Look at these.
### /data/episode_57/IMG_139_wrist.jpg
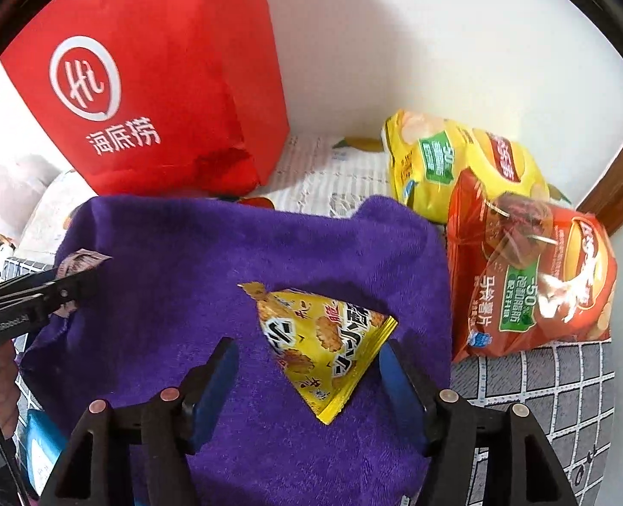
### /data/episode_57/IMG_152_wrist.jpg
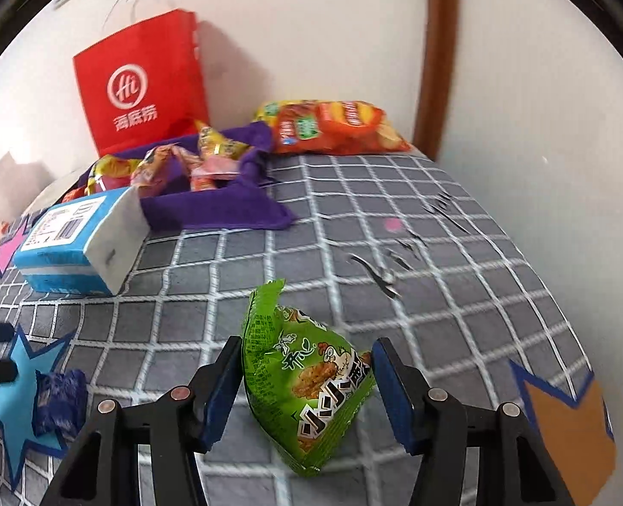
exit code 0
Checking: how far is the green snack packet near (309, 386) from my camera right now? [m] 0.089 meters
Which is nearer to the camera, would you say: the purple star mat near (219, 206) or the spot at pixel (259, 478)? the spot at pixel (259, 478)
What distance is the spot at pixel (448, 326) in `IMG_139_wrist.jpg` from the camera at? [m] 0.123 meters
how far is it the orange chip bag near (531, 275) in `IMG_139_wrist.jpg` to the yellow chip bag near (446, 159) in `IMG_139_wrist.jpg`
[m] 0.100 meters
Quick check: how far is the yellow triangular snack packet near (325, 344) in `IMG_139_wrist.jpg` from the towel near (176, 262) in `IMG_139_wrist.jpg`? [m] 0.140 meters
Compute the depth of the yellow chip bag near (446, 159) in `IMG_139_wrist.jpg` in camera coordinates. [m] 0.167 meters
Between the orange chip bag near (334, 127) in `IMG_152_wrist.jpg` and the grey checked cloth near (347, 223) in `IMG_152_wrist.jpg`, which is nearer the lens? the grey checked cloth
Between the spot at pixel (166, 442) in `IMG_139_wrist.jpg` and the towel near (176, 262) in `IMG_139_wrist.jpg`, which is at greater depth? the towel near (176, 262) in `IMG_139_wrist.jpg`
